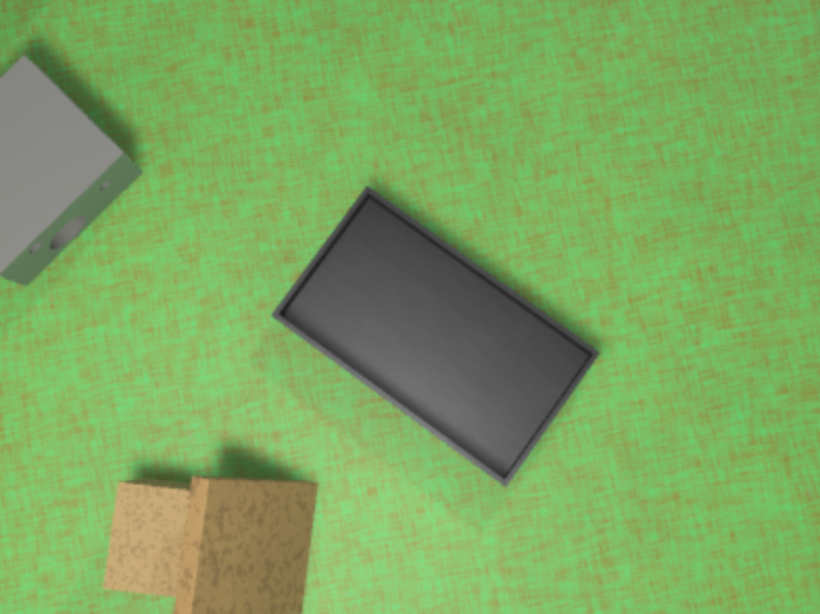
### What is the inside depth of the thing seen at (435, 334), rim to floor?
16 millimeters

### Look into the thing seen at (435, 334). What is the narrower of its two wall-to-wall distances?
72 millimeters

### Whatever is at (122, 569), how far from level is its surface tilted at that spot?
0 degrees

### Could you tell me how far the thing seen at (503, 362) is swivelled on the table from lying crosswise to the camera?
36 degrees

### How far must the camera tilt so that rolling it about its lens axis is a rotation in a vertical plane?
85 degrees

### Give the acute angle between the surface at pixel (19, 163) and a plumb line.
90 degrees

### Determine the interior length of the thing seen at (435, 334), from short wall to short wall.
132 millimeters

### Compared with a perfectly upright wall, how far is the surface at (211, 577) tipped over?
27 degrees

